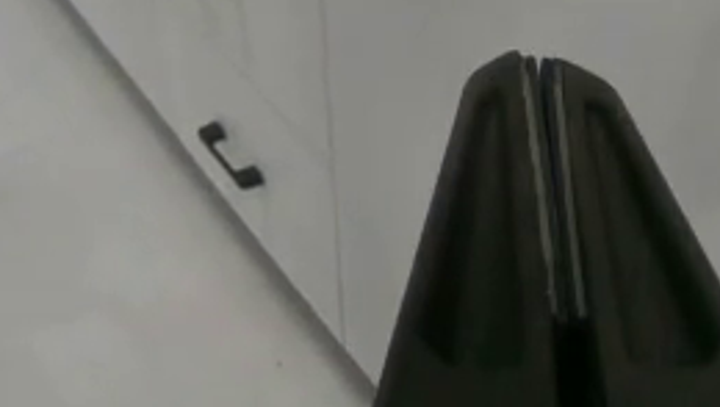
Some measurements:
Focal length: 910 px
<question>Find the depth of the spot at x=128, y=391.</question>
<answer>Maybe 37.8 inches.</answer>
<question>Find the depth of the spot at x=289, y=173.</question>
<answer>Maybe 31.5 inches.</answer>
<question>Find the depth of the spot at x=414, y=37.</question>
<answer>Maybe 20.6 inches.</answer>
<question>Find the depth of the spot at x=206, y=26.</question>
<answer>Maybe 33.1 inches.</answer>
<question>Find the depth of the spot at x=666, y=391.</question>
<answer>Maybe 2.9 inches.</answer>
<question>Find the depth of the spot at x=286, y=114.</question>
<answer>Maybe 29.6 inches.</answer>
